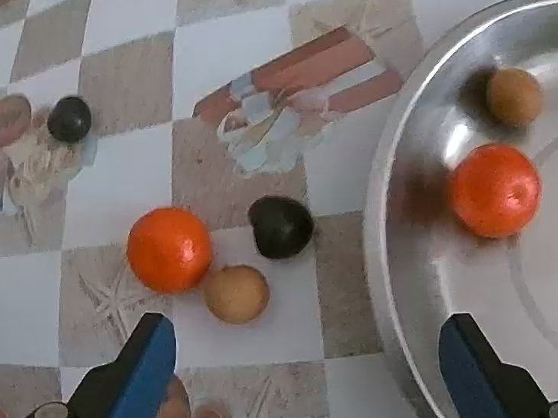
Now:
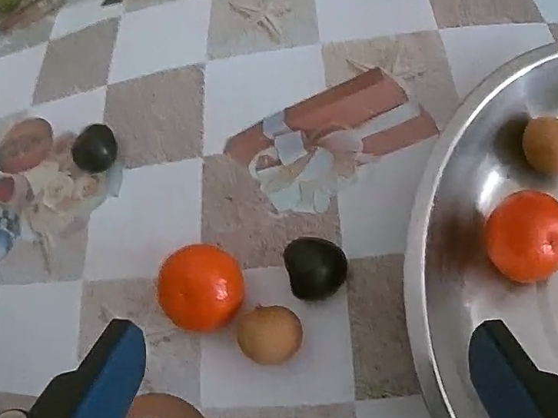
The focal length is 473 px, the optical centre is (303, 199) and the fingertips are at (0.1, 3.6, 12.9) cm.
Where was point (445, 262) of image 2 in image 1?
[410, 218]
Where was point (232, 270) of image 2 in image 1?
[199, 231]
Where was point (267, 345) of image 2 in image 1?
[234, 304]
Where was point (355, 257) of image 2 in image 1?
[321, 215]
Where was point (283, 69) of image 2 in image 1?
[251, 32]
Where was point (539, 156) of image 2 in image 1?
[505, 109]
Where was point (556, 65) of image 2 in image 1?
[523, 17]
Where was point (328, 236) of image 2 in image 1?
[293, 195]
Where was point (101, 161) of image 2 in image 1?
[76, 132]
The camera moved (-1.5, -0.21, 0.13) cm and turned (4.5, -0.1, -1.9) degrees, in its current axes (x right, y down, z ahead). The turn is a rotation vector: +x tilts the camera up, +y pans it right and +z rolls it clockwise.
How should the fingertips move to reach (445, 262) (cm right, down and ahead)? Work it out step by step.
Same point in image 1: (410, 218)
Lens distortion: too large to triangulate
Depth: about 17.9 cm
Right of the camera: about 5.6 cm
Down from the camera: about 2.5 cm
From the fingertips = (right, down, depth) - fingertips = (5.6, 2.5, 17.9) - (0.1, 3.6, 12.9) = (5.5, -1.1, 5.0) cm
Would the fingertips close on that exact spot? no
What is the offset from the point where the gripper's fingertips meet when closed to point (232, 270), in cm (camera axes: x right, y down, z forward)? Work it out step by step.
Same point in image 1: (199, 231)
Lens distortion: small
Without the rotation = (199, 231) rotated by (-4.5, 0.1, 1.9) degrees = (197, 265)
Disparity in x = 197 - 232 = -35 px
Pixels from centre = 197 - 303 = -106 px
Depth = (focal length * move right - pixels from centre * move ahead) / disparity = (473 * (-1.5) - (-106) * 0.13) / (-35) = (-709.5 - (-13.78)) / (-35) = -695.72 / (-35) = 19.9 cm
Right of the camera = (x - centre x) * depth / focal length = (232 - 303) * 19.9 / 473 = -3.0 cm
Down from the camera = (y - centre y) * depth / focal length = (270 - 199) * 19.9 / 473 = 3.0 cm
From the fingertips = (right, down, depth) - fingertips = (-3.0, 3.0, 19.9) - (0.1, 3.6, 12.9) = (-3.1, -0.6, 7.0) cm
Would the fingertips close on that exact spot? no
